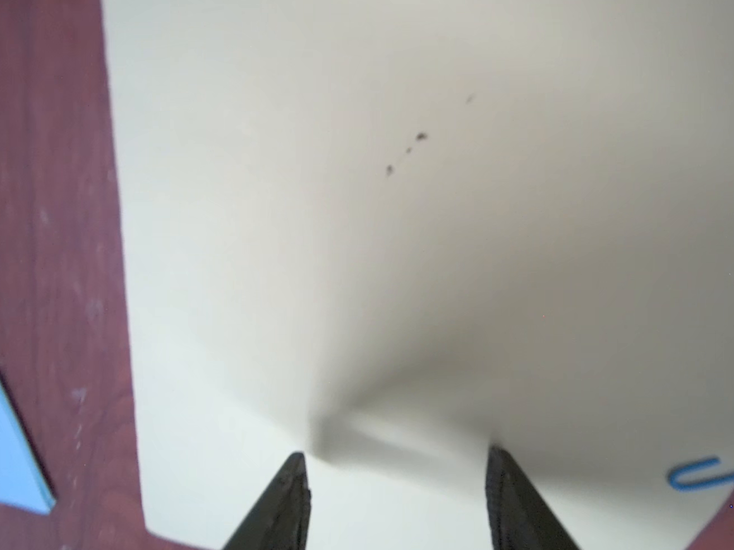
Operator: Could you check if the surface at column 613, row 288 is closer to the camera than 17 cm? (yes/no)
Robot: yes
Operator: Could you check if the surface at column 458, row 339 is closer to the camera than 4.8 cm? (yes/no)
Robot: no
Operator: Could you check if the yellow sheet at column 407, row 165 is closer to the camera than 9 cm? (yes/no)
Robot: yes
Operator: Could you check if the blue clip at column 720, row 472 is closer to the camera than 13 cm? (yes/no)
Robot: yes
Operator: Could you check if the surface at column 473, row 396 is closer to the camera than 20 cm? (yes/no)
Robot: yes
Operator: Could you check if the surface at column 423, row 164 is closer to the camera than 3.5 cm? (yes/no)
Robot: no
